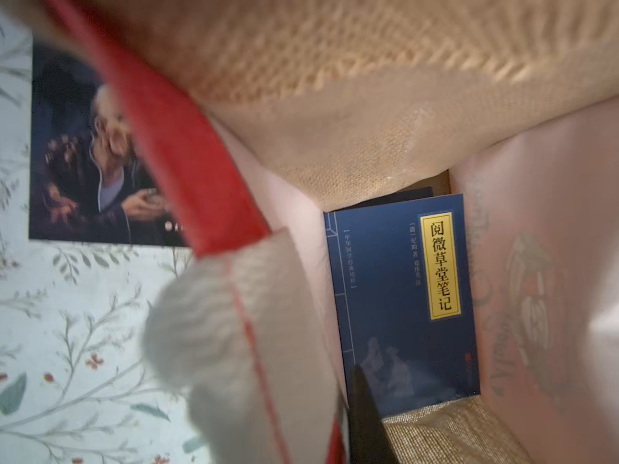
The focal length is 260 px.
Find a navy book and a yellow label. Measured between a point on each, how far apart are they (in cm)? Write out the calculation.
Navy book: at (396, 245), depth ≈ 18.3 cm
Yellow label: at (438, 234), depth ≈ 18.3 cm
Offset in the image plane ≈ 3.0 cm
Depth offset = 18.3 − 18.3 = 0.0 cm
Distance = √(offset in the image plane² + depth offset²) = √(3.0² + 0.0²) = 3.0 cm
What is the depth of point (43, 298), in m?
0.208
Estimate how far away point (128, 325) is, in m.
0.222
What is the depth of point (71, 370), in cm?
21.5
